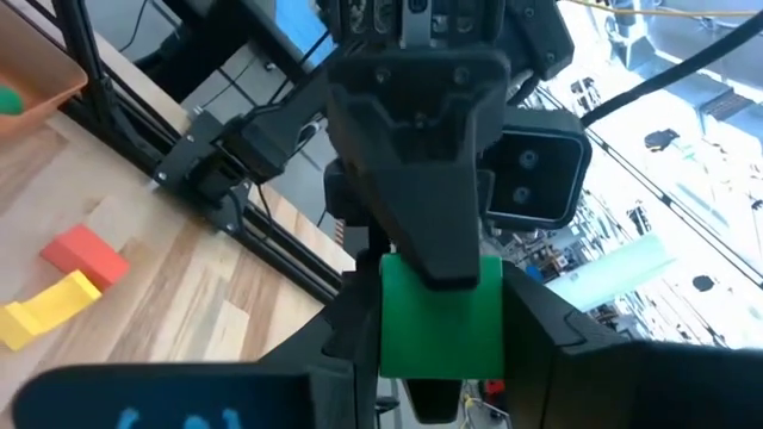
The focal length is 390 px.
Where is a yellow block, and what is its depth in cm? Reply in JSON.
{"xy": [36, 316], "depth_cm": 29.0}
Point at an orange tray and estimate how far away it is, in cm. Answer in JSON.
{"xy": [41, 73], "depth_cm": 37.7}
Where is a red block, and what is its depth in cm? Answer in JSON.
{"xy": [78, 250], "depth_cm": 33.7}
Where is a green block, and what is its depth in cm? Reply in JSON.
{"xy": [441, 325], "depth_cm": 8.7}
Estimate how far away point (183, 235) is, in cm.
48.7
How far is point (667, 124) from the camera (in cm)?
374.4
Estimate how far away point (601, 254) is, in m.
4.07
